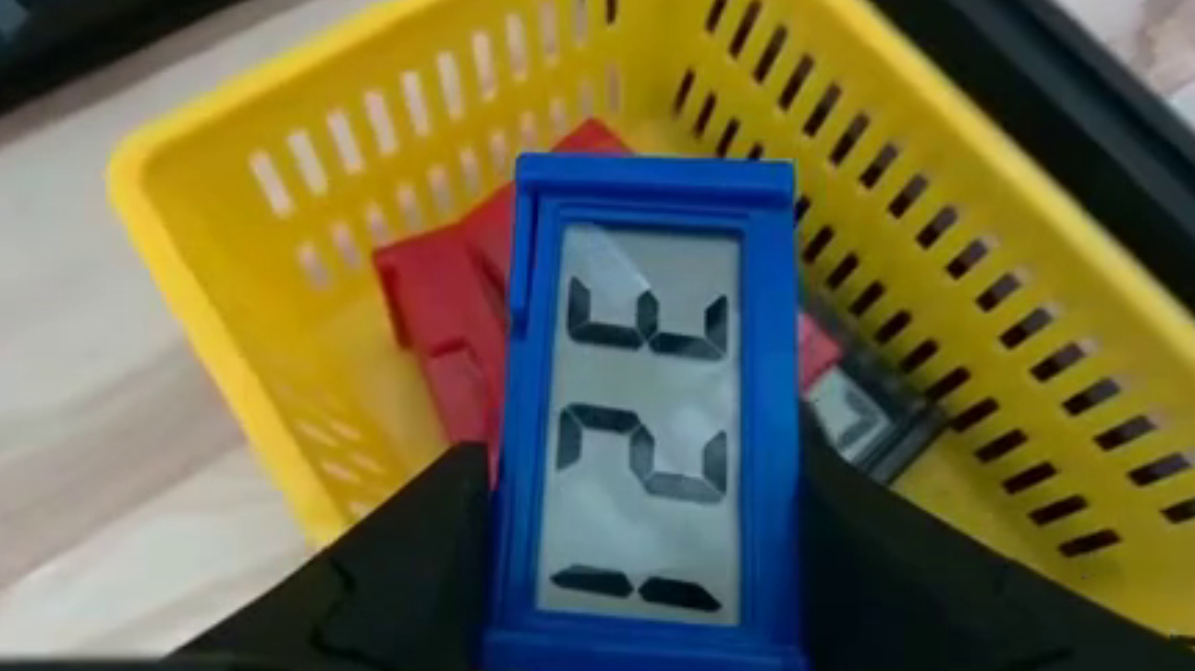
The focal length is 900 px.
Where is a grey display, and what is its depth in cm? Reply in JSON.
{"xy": [639, 544], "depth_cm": 10.3}
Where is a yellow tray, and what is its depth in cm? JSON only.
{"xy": [650, 15], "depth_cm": 17.4}
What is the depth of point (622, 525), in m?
0.104
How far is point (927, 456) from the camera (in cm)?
17.3
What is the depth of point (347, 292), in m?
0.178
